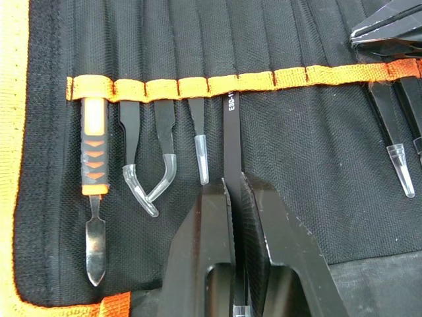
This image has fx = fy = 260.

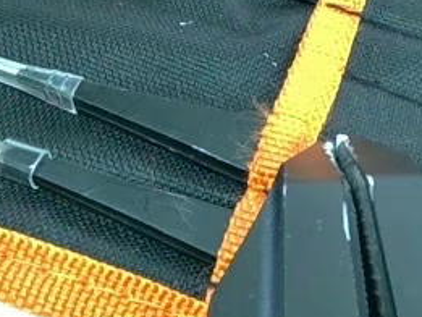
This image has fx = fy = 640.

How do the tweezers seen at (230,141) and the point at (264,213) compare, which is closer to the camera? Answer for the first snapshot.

The point at (264,213).

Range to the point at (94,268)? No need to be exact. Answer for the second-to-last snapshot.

10cm.

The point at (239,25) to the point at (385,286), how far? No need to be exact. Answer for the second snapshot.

9cm.

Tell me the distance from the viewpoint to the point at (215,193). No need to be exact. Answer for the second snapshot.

11cm.

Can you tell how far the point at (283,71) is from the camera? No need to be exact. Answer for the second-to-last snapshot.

13cm.

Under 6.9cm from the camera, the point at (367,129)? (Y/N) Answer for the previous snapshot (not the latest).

N.

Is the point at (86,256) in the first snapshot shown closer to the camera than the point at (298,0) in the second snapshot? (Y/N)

Y.

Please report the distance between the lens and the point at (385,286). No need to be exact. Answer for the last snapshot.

6cm.

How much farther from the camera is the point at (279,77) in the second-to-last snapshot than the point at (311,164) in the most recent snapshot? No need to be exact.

4cm.

